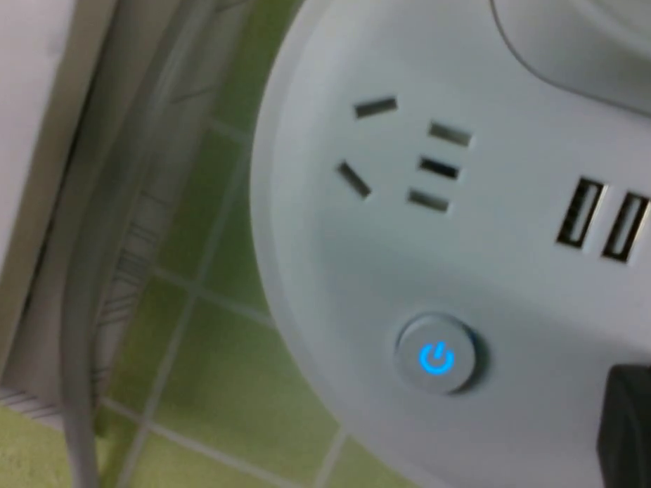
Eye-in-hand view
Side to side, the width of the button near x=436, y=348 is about 1.5cm.
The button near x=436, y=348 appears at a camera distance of 12.0cm.
